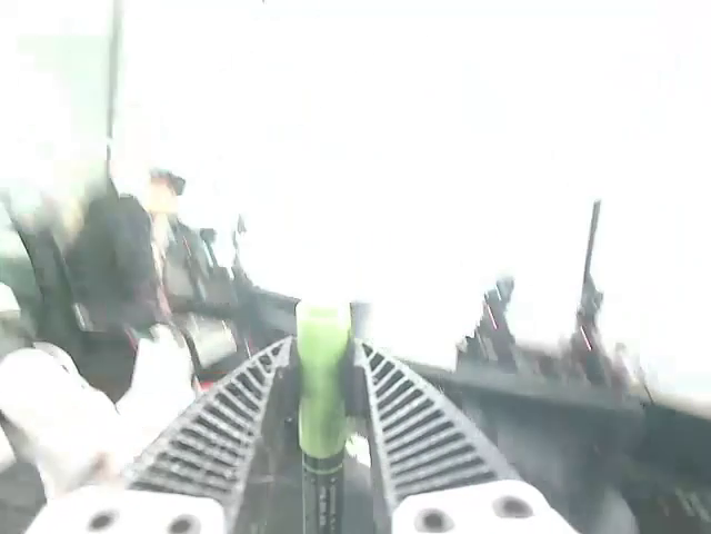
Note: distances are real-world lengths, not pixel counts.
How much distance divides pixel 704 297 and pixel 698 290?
1.8 cm

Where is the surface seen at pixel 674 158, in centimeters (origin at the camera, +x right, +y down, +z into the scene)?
(69.3, -21.8, 107.7)

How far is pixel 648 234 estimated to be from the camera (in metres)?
1.111

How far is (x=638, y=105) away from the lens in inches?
43.05

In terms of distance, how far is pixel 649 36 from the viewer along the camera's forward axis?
3.451ft

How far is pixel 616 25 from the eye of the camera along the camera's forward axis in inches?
42.53

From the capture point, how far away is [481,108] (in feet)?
4.059

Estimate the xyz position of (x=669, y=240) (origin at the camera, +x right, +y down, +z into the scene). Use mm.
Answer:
(692, -43, 1094)

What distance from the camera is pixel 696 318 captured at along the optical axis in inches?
42.43

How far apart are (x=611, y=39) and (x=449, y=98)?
367mm

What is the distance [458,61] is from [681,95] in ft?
1.598

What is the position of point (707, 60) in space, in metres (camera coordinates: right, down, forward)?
(0.718, -0.401, 1.006)

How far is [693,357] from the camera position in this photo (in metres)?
1.083

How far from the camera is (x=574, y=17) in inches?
43.94

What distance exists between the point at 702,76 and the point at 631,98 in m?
0.132

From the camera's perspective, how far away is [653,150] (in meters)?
1.090
